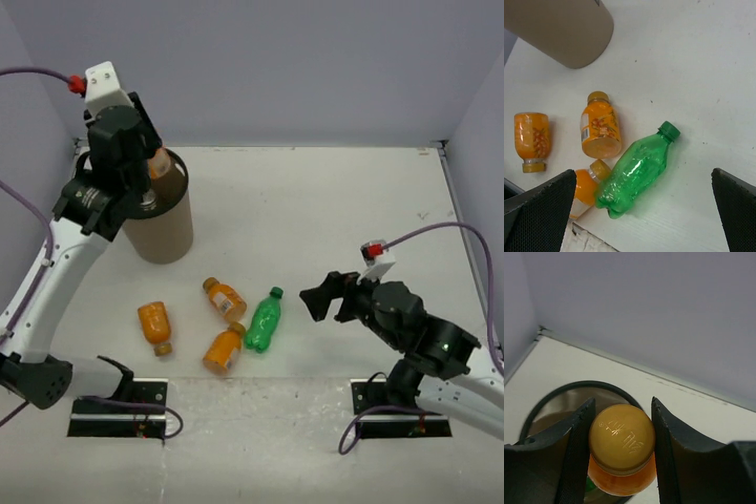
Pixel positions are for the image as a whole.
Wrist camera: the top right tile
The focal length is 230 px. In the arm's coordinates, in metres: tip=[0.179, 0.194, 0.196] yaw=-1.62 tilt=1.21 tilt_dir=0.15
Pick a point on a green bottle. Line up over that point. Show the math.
Green bottle: pixel (636, 171)
Going straight down, the gripper lands at: (710, 191)
Offset right in the picture ≈ -0.091 m
Offset up in the picture ≈ 0.028 m
Picture right, in the arm's axes = (cos(yaw), sin(yaw)) = (cos(-1.62), sin(-1.62)) = (-0.049, -0.999)
Picture up, in the arm's axes = (-sin(yaw), cos(yaw)) = (0.999, -0.049)
Move = offset right × picture right + offset up × picture up = -0.091 × (-0.049, -0.999) + 0.028 × (0.999, -0.049) = (0.032, 0.090) m
New position = tip + move = (0.179, 0.194) + (0.032, 0.090) = (0.211, 0.284) m
Length of the move = √(0.032² + 0.090²) = 0.096 m
Lined up to begin with (within 0.02 m)? 0.096 ≥ 0.02, so no
